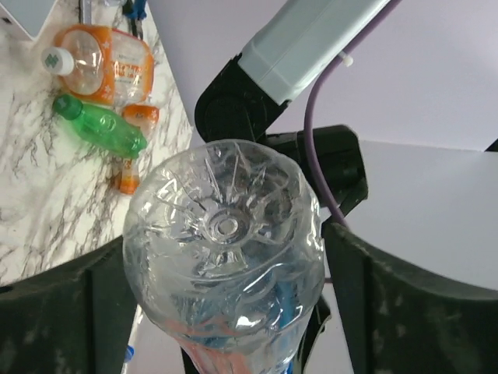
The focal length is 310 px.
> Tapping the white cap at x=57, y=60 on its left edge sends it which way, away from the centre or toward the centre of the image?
toward the centre
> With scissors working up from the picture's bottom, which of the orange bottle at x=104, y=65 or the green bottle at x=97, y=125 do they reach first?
the green bottle
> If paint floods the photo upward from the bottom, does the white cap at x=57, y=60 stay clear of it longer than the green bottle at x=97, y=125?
yes
